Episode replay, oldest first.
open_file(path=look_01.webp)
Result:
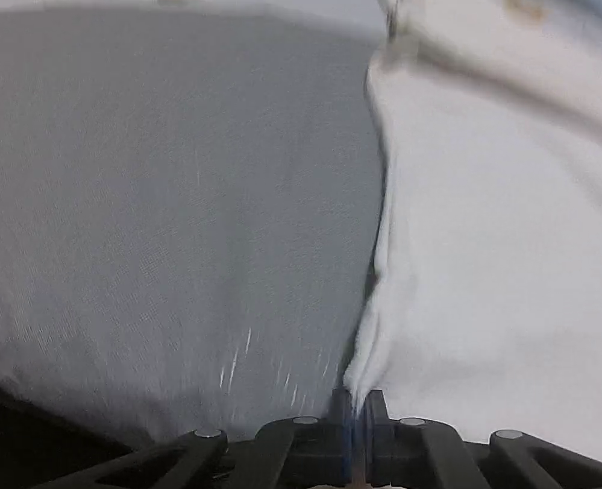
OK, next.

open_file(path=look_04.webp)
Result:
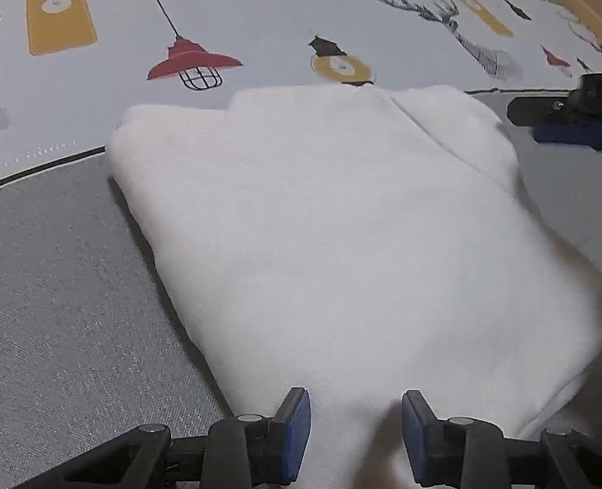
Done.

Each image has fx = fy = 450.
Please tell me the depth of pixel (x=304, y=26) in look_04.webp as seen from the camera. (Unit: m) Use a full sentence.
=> Along the camera's viewing axis, pixel (x=304, y=26) in look_04.webp is 0.43 m out.
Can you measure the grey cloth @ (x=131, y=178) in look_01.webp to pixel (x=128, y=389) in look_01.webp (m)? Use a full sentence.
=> Going straight from the grey cloth @ (x=131, y=178) in look_01.webp to pixel (x=128, y=389) in look_01.webp covers 0.13 m.
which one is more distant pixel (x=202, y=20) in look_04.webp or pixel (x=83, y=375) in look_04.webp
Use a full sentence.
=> Seen from the camera, of pixel (x=202, y=20) in look_04.webp and pixel (x=83, y=375) in look_04.webp the further one is pixel (x=202, y=20) in look_04.webp.
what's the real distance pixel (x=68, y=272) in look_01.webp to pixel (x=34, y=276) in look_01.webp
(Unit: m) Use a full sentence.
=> The 3D distance between pixel (x=68, y=272) in look_01.webp and pixel (x=34, y=276) in look_01.webp comes to 0.02 m.
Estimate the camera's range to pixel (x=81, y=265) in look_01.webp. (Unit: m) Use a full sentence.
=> Relative to the camera, pixel (x=81, y=265) in look_01.webp sits at a depth of 0.22 m.
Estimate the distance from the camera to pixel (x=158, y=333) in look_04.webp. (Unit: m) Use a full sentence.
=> The distance from the camera to pixel (x=158, y=333) in look_04.webp is 0.22 m.
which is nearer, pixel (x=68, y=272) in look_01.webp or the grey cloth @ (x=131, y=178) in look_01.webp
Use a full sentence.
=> Of pixel (x=68, y=272) in look_01.webp and the grey cloth @ (x=131, y=178) in look_01.webp, the lower depth value goes to pixel (x=68, y=272) in look_01.webp.
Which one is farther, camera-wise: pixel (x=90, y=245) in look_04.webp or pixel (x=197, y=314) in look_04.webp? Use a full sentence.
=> Depth comparison of pixel (x=90, y=245) in look_04.webp and pixel (x=197, y=314) in look_04.webp: the farther is pixel (x=90, y=245) in look_04.webp.
